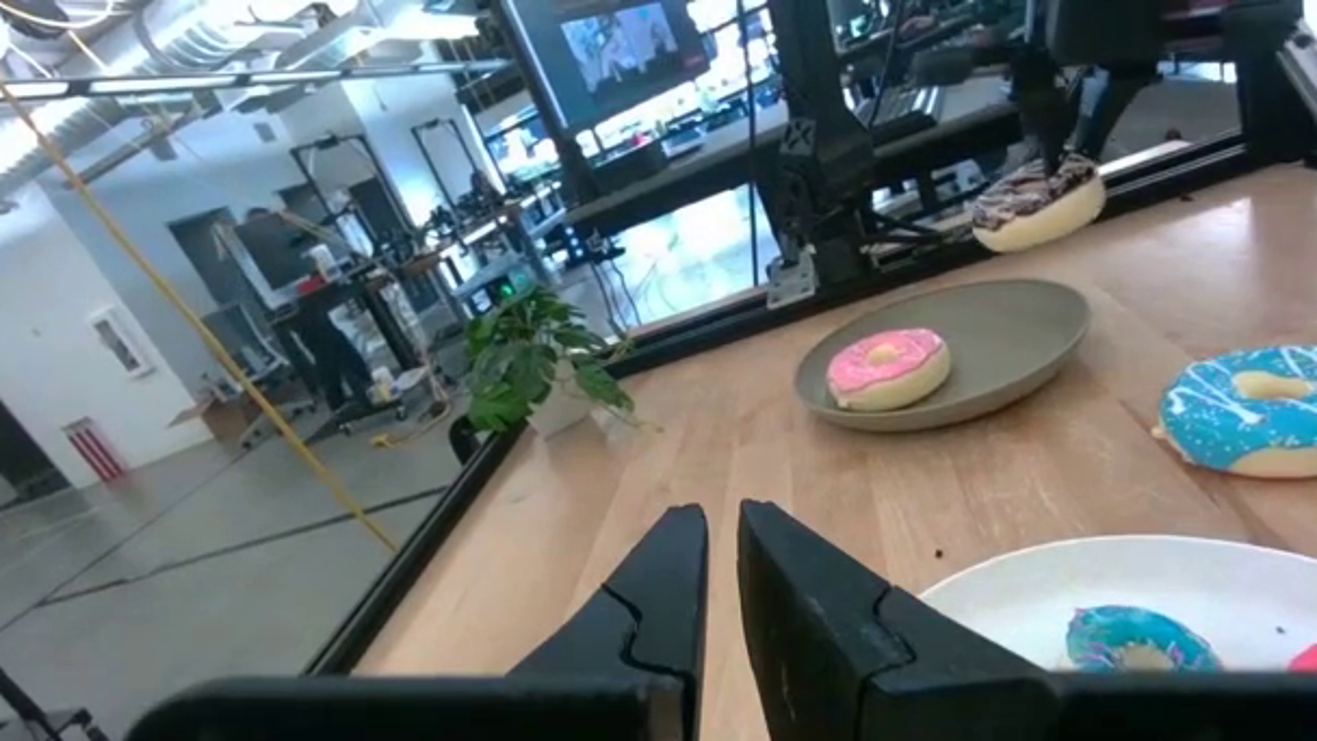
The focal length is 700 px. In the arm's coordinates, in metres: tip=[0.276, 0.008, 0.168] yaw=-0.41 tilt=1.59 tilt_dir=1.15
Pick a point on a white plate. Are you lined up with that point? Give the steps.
White plate: at (1246, 594)
Spot straight below the gripper: below the image
Gap right in the image ≈ 0.153 m
Gap up in the image ≈ 0.113 m
Image right, in the arm's axes = (cos(yaw), sin(yaw)) = (cos(-0.41), sin(-0.41)) = (0.917, -0.399)
Image up, in the arm's axes = (-sin(yaw), cos(yaw)) = (0.399, 0.917)
Move = gap right * image right + gap up * image up = 0.153 * (0.917, -0.399) + 0.113 * (0.399, 0.917) = (0.185, 0.043) m
New position = tip + move = (0.276, 0.008) + (0.185, 0.043) = (0.461, 0.051) m
Length of the move = sqrt(0.185^2 + 0.043^2) = 0.190 m
Lined up (within 0.02 m)? 0.190 >= 0.02, so no
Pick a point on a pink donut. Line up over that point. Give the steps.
Pink donut: at (887, 371)
Spot straight below the gripper: below the image
Gap right in the image ≈ 0.106 m
Gap up in the image ≈ 0.341 m
Image right, in the arm's axes = (cos(yaw), sin(yaw)) = (cos(-0.41), sin(-0.41)) = (0.917, -0.399)
Image up, in the arm's axes = (-sin(yaw), cos(yaw)) = (0.399, 0.917)
Move = gap right * image right + gap up * image up = 0.106 * (0.917, -0.399) + 0.341 * (0.399, 0.917) = (0.233, 0.270) m
New position = tip + move = (0.276, 0.008) + (0.233, 0.270) = (0.509, 0.278) m
Length of the move = sqrt(0.233^2 + 0.270^2) = 0.357 m
Lined up to begin with (within 0.02 m)? 0.357 >= 0.02, so no
